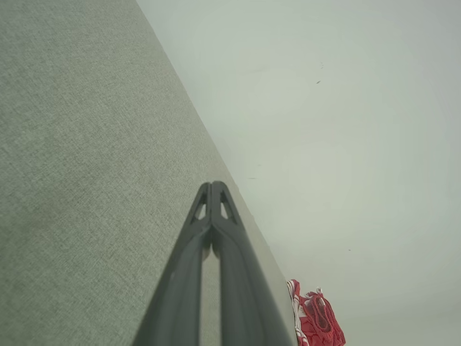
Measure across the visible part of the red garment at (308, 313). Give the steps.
Real span ≈ 9.4 cm
Endpoints: (295, 316), (331, 310)
Apparent span = √((331 − 295)² + (316 − 310)²) = 36 px
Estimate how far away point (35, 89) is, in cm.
16.8
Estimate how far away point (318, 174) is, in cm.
63.1
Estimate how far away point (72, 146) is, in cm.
18.0
